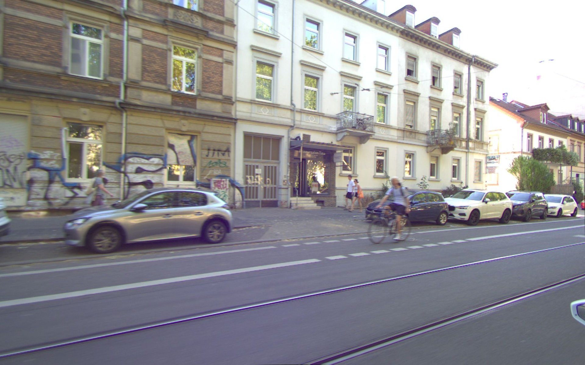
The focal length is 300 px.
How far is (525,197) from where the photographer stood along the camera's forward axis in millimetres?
17457

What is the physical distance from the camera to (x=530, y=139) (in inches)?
1267

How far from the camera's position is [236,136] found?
48.7 feet

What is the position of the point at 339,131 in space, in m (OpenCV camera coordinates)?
(2.69, -3.05, 17.96)

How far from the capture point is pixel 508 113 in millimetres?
30610

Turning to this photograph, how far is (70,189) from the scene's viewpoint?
11.7 m

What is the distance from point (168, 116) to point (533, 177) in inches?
1298

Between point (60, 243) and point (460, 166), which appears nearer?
point (60, 243)

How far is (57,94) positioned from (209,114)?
5.56 meters

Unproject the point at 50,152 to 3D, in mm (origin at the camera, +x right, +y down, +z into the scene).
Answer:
(-9157, -1152, 11230)

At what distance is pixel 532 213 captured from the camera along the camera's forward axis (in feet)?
64.5

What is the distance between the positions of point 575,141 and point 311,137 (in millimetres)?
41425

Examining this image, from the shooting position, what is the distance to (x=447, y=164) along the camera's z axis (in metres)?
24.4

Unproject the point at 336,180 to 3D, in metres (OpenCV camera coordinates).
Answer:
(2.57, -0.25, 18.48)

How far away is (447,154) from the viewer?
24.4 m

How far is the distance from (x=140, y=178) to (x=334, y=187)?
10.6 meters

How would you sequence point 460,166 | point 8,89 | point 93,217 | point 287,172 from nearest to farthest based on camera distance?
point 93,217
point 8,89
point 287,172
point 460,166

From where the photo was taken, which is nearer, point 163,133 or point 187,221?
point 187,221

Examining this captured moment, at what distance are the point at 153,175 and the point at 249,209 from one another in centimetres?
444

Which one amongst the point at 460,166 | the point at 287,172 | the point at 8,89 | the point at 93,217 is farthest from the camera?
the point at 460,166

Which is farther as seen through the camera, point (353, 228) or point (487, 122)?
point (487, 122)

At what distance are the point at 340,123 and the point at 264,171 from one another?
19.3ft

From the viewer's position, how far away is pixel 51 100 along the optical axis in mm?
11234
